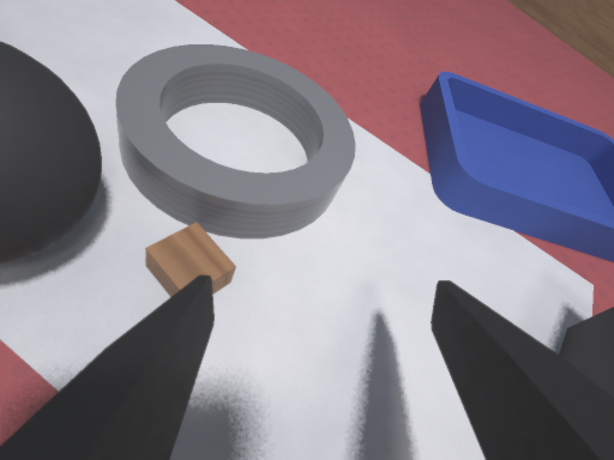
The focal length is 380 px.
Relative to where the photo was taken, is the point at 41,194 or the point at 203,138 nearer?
the point at 41,194

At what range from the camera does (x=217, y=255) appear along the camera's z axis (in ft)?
0.463

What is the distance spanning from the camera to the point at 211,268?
13.7cm

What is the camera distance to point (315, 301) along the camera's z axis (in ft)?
0.518

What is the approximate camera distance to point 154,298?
13.7cm

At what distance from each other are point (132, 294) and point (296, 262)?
0.216 ft

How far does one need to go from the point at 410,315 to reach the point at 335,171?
0.073m

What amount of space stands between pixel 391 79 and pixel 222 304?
0.761 ft

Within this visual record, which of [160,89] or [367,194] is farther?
[367,194]

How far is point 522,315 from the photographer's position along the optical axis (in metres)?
0.190

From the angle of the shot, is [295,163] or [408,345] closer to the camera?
[408,345]

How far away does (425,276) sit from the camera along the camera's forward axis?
18.5 cm

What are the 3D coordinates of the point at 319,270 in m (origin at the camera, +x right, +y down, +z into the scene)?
(0.006, 0.018, 0.168)

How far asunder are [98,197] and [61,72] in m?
0.082

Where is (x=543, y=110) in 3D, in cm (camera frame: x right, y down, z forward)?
(18.0, -9.1, 29.0)

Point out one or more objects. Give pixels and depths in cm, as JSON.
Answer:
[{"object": "block", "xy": [188, 260], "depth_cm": 13.6}, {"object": "tray", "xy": [519, 161], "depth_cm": 27.7}]

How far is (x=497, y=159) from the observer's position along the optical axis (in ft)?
0.877

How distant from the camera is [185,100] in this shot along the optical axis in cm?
19.7
